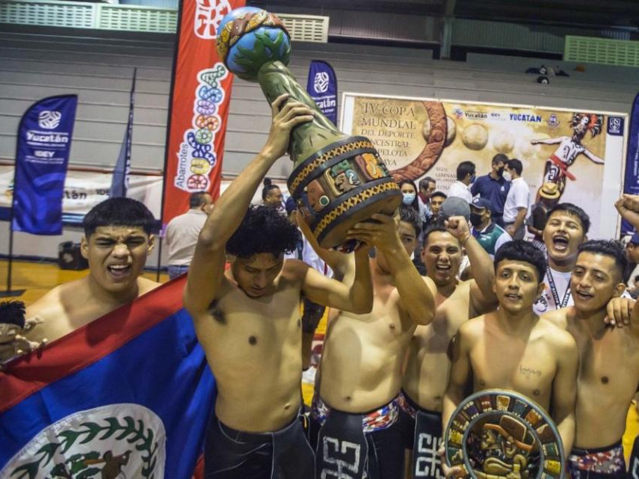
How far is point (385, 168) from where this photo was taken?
1.53m

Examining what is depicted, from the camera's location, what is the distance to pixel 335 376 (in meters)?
2.32

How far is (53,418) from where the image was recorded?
200cm

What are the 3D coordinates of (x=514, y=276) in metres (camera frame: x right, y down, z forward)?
(0.79, 0.15, 2.05)

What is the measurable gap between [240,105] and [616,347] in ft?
33.4

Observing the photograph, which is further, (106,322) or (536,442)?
(106,322)

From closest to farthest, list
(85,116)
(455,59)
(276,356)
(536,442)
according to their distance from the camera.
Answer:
1. (536,442)
2. (276,356)
3. (85,116)
4. (455,59)

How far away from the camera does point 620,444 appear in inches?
82.3

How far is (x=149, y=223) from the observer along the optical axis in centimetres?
209

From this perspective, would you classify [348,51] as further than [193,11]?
Yes

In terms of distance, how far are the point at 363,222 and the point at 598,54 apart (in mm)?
14205

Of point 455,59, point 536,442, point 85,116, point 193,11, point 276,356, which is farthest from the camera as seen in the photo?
point 455,59

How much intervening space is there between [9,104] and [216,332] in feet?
38.2

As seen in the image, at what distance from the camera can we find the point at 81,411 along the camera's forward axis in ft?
6.70

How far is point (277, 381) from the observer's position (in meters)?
2.04

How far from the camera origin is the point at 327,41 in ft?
42.2

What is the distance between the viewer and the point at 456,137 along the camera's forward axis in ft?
25.7

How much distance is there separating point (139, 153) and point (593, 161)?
8.52 meters

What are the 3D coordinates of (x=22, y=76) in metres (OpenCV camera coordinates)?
(-6.64, -3.65, 11.50)

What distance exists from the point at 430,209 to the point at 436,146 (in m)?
1.46

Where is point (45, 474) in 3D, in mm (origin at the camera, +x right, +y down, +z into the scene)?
(-1055, 906, 1978)

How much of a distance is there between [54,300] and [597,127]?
768 centimetres

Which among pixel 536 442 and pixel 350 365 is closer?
pixel 536 442
